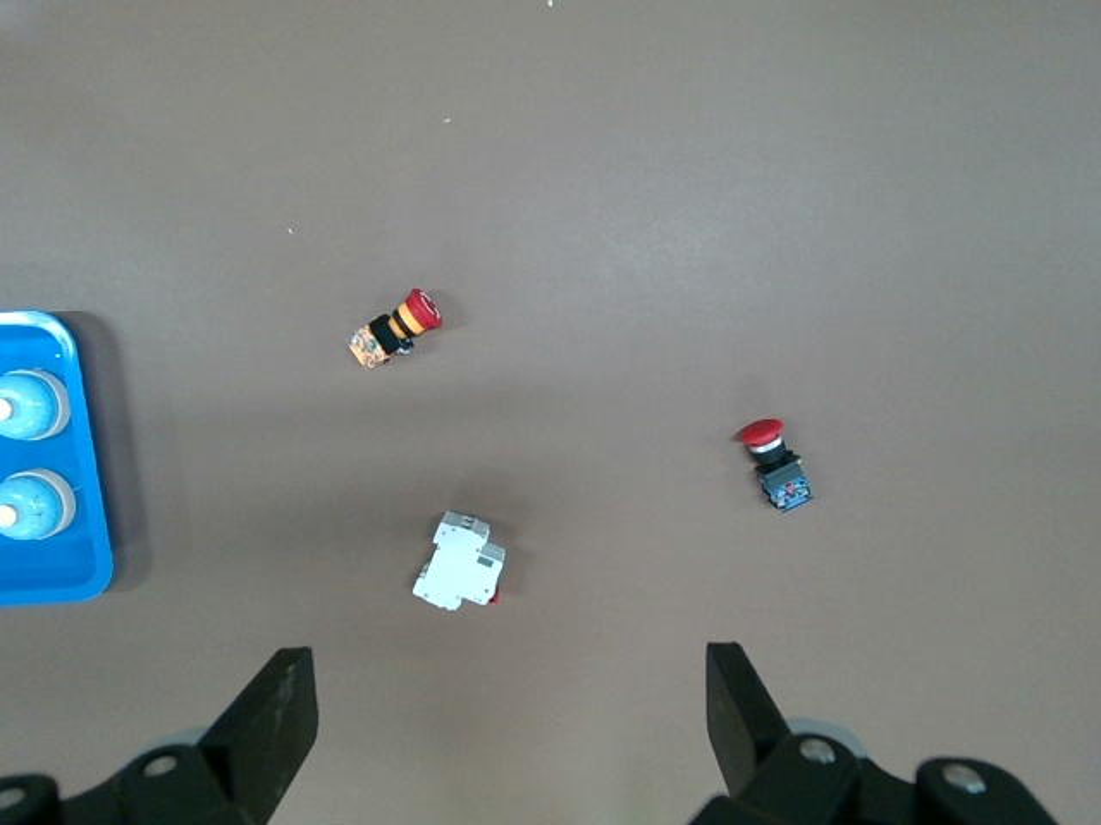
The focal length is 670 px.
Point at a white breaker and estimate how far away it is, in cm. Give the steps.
Location: (463, 562)
Edge pixels: (448, 609), (482, 521)
Span in pixels = √((482 − 448)² + (609 − 521)²) = 94 px
True span ≈ 8.4 cm
Depth = focal length × true span / span in pixels = 670 × 8.4 / 94 = 59.9 cm
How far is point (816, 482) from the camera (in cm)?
61.3
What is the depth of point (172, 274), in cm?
58.6
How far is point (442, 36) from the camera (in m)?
0.55
